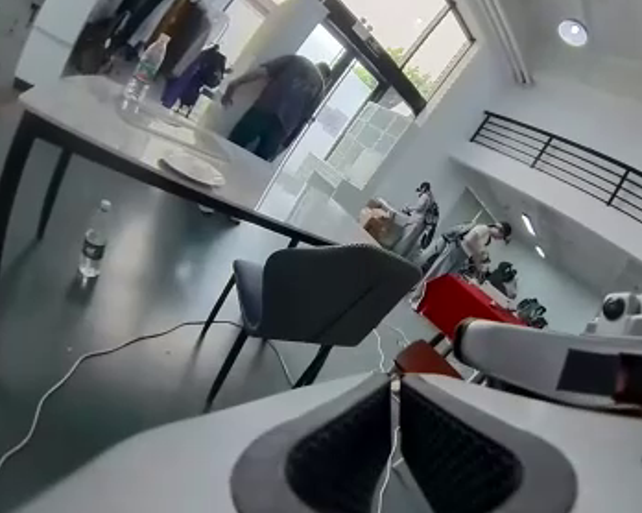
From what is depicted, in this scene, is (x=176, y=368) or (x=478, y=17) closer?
(x=176, y=368)

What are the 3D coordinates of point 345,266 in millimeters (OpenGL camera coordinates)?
(58, -25, -667)

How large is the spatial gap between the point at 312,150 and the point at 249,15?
2.11 m

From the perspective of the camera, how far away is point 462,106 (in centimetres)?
444.6

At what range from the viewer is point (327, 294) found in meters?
0.73

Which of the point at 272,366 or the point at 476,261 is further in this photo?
the point at 476,261

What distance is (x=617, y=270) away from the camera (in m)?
3.50

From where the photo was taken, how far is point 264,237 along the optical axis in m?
2.45

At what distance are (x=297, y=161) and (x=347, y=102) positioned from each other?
1233mm

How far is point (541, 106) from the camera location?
3.85 meters

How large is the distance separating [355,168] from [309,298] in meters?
3.30

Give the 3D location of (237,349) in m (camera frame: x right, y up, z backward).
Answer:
(-0.265, -0.287, -0.866)

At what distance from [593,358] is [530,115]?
6.19 m

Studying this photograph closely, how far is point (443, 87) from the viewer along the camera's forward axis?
4.24 meters

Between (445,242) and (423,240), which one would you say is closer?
(445,242)

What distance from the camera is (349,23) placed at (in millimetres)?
3226

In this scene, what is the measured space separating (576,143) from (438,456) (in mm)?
5685

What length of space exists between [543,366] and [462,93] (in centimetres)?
581.3

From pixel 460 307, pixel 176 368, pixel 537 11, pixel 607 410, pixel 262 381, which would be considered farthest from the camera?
pixel 537 11

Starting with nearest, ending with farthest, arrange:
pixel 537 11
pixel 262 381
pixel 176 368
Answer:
pixel 176 368
pixel 262 381
pixel 537 11

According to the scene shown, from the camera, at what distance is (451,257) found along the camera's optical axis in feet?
9.92

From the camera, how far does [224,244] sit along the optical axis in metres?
1.97

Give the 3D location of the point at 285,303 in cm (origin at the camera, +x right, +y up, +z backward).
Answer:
(-9.3, -12.0, -72.4)
